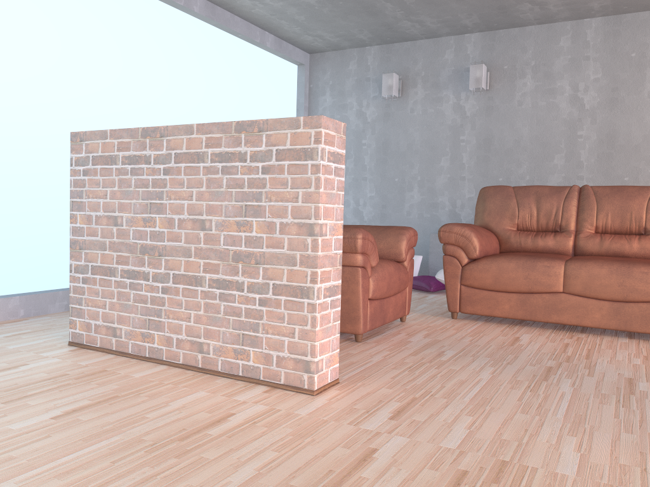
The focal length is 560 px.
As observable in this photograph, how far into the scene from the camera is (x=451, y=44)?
18.1 feet

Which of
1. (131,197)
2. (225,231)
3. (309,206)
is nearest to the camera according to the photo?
(309,206)

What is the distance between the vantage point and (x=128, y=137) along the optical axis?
8.43 ft

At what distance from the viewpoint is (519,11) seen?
4801 millimetres

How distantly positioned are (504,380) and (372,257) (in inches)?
38.6

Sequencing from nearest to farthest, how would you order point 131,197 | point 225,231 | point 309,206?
point 309,206, point 225,231, point 131,197

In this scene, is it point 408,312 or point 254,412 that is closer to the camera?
point 254,412

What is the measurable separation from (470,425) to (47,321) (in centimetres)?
261

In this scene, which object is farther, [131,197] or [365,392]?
[131,197]

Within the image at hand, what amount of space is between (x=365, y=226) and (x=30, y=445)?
2.55 meters

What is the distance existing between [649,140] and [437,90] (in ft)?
6.36

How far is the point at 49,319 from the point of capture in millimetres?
3440

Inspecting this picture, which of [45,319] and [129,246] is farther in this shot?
[45,319]

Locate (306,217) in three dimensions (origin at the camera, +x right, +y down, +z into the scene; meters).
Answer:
(-0.07, -0.10, 2.13)

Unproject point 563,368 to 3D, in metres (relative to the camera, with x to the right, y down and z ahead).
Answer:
(1.12, 0.59, 2.65)

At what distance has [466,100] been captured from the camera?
17.9 feet

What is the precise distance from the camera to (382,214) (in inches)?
233

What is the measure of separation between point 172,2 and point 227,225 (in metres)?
2.93

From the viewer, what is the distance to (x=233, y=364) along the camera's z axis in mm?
2320

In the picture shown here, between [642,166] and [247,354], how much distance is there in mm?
4052

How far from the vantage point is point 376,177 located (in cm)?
594

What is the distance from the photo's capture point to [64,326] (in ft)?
10.6

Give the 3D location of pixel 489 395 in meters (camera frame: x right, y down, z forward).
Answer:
(0.64, 0.60, 2.20)
